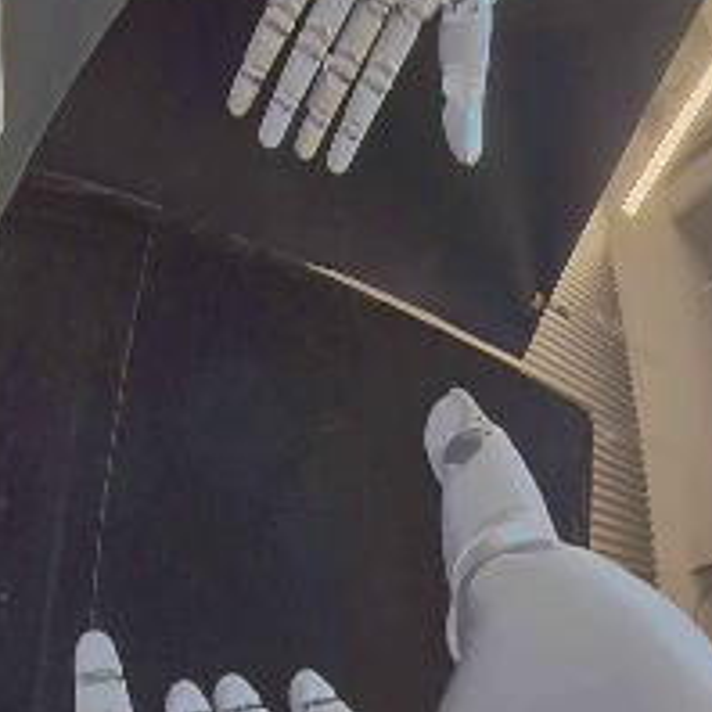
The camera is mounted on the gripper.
Operator: What is the distance between the camera and the spot at (152, 490)? Answer in cm. Number only.
Robot: 79.1
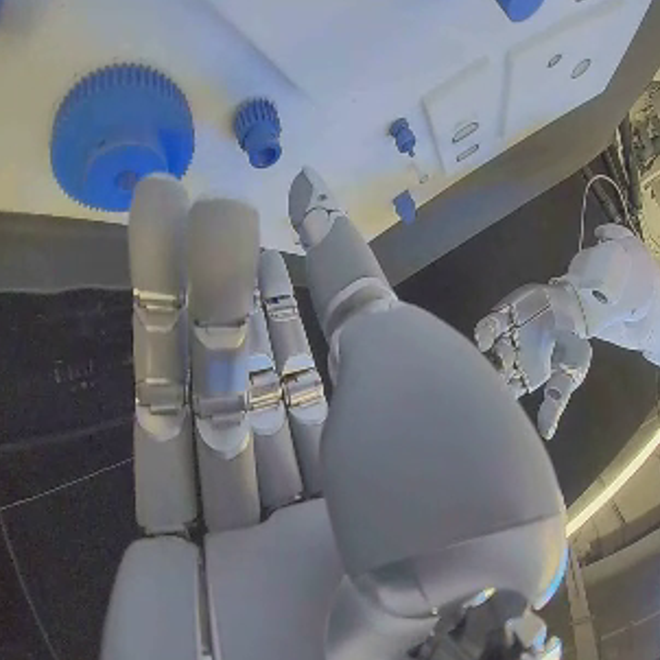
Operator: What is the distance between the camera and the spot at (335, 127)? Answer in cm. Number only.
Robot: 16.0
